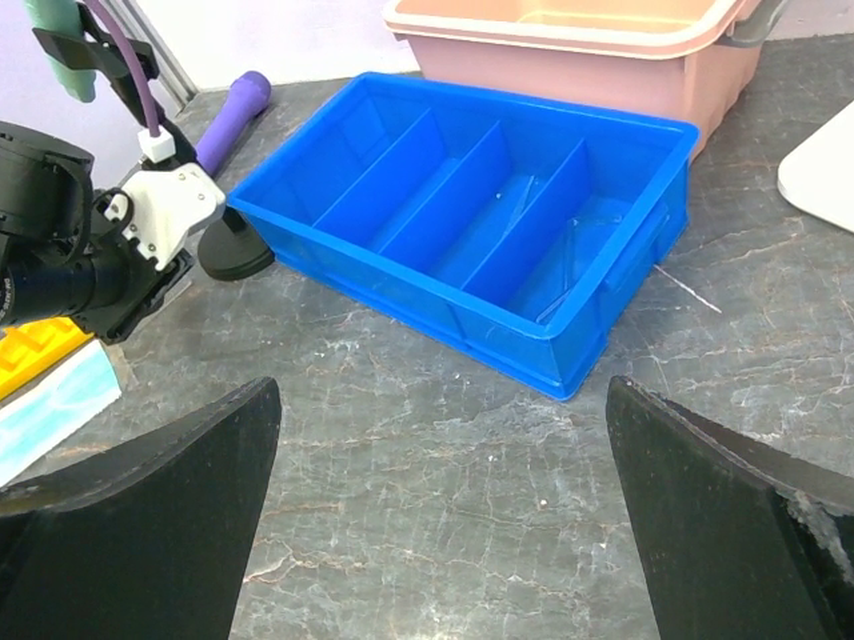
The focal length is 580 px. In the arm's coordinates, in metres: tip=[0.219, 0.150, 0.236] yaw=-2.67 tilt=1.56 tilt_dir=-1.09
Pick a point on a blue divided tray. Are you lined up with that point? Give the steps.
Blue divided tray: at (477, 206)
Where the gripper would land if lowered straight down: (568, 594)
Offset right in the image: about -0.039 m
Offset up in the image: about 0.321 m
Image right, in the arm's axes = (cos(yaw), sin(yaw)) = (cos(-2.67), sin(-2.67)) = (-0.891, -0.454)
Image up, in the arm's axes = (-sin(yaw), cos(yaw)) = (0.454, -0.891)
Move = offset right * image right + offset up * image up = -0.039 * (-0.891, -0.454) + 0.321 * (0.454, -0.891) = (0.180, -0.268) m
Goal = tip + move = (0.219, 0.150) + (0.180, -0.268) = (0.399, -0.118) m
Length of the move = sqrt(0.180^2 + (-0.268)^2) = 0.323 m
Lined up (within 0.02 m)? 0.323 >= 0.02, so no
